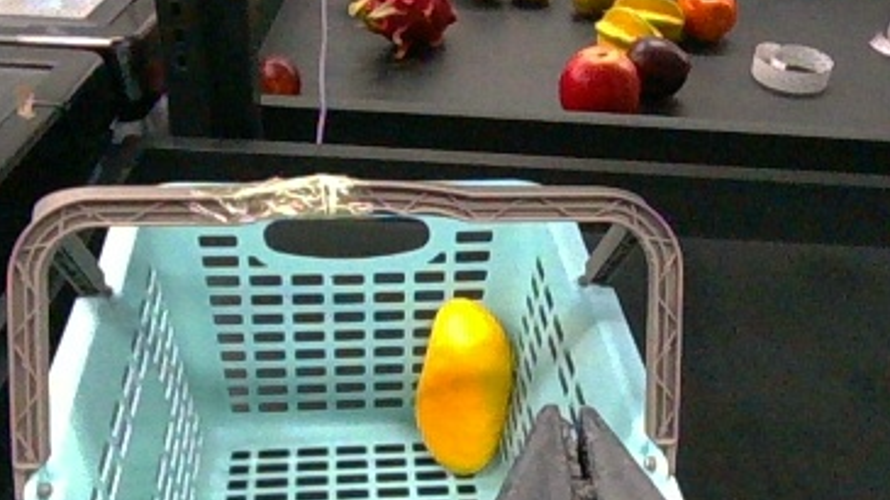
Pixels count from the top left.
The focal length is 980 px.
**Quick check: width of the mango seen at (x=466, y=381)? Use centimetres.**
6.4

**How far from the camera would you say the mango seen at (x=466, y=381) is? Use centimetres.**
66.3

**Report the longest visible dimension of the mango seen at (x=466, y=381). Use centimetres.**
11.9

